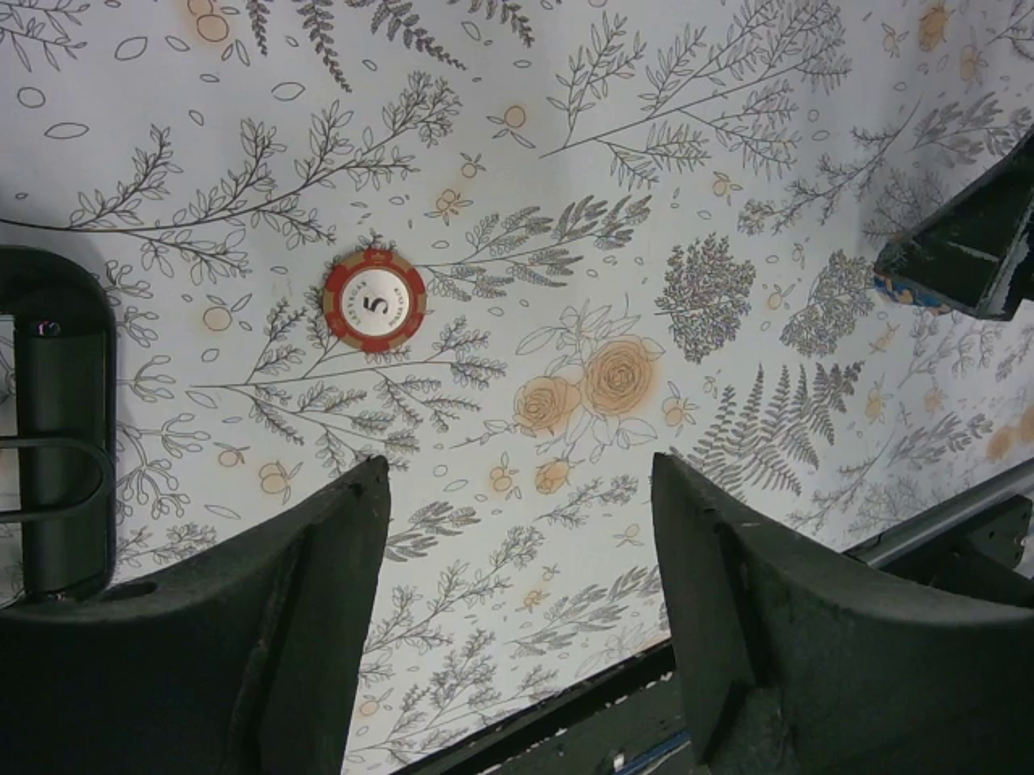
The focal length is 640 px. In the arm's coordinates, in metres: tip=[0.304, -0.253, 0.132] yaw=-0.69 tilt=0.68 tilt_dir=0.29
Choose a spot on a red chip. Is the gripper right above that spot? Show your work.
Red chip: pixel (375, 294)
Spot straight below the gripper: (395, 351)
Offset right in the image ≈ -0.007 m
Offset up in the image ≈ 0.024 m
Image right, in the arm's axes = (cos(yaw), sin(yaw)) = (cos(-0.69), sin(-0.69)) = (0.771, -0.637)
Image up, in the arm's axes = (-sin(yaw), cos(yaw)) = (0.637, 0.771)
Move = offset right * image right + offset up * image up = -0.007 * (0.771, -0.637) + 0.024 * (0.637, 0.771) = (0.010, 0.023) m
New position = tip + move = (0.304, -0.253) + (0.010, 0.023) = (0.314, -0.230) m
Length of the move = sqrt(0.010^2 + 0.023^2) = 0.025 m
Lined up (within 0.02 m)? 0.025 >= 0.02, so no
